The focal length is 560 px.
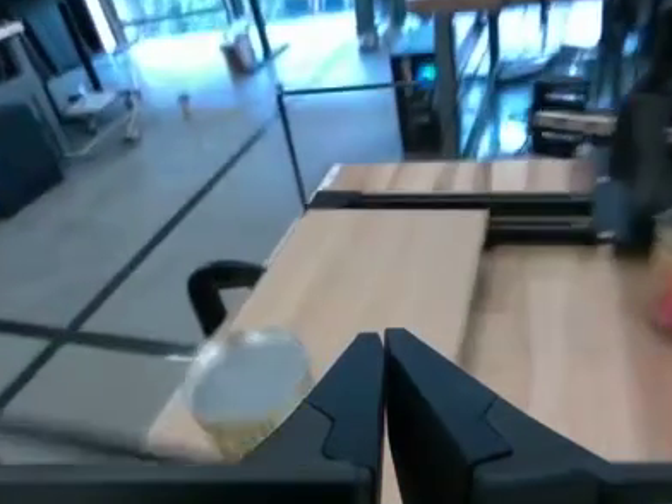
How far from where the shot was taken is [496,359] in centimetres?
45.3

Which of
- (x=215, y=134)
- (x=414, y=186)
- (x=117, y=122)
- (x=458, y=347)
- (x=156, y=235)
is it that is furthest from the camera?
(x=117, y=122)

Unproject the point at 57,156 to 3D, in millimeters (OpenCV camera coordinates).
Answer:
(-1613, -550, 3177)

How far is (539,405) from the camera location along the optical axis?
408mm

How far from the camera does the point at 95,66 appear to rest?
162.26 inches

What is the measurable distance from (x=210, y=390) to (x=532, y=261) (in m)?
0.372

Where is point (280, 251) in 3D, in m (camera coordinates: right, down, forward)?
(-0.056, -0.001, 0.560)

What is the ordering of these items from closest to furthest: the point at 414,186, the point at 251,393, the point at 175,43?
1. the point at 251,393
2. the point at 414,186
3. the point at 175,43

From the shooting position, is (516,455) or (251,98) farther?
(251,98)

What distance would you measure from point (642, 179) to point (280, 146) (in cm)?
277.0

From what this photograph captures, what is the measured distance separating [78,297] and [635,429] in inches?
85.13

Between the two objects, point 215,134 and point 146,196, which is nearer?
point 146,196

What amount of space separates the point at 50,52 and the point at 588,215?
13.397ft

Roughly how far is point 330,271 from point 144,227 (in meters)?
2.206

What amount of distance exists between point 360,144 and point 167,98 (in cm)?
192.2

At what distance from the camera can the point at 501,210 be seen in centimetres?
59.8

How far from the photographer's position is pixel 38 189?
307.1 cm

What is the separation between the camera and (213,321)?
0.596 meters

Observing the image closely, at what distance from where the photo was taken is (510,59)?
2.642 metres

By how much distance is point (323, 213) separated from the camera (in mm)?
607

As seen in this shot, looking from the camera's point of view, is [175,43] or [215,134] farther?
[175,43]

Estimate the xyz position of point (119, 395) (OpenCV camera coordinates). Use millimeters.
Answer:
(-655, 432, 1655)

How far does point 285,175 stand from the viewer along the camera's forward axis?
271.0cm
